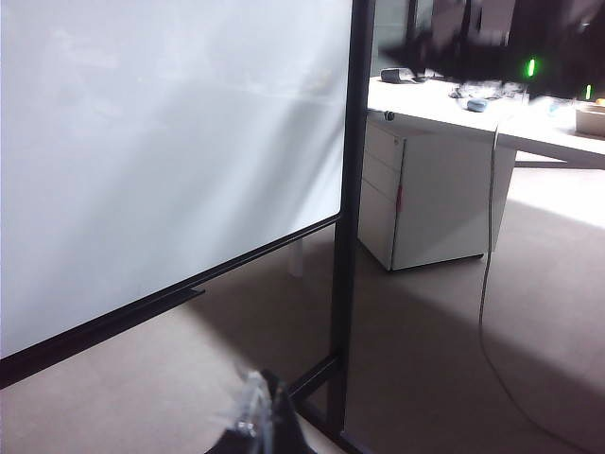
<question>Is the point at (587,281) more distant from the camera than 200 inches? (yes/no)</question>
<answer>no</answer>
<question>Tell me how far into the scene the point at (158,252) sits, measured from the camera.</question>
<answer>20.1 inches</answer>
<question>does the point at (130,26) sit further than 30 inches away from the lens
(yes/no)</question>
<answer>no</answer>
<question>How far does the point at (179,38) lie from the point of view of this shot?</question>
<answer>17.6 inches</answer>
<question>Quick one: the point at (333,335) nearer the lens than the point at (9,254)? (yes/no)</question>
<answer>no</answer>
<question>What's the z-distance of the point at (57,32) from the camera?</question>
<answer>14.3 inches</answer>
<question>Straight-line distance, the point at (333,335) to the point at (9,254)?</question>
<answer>26.1 inches</answer>
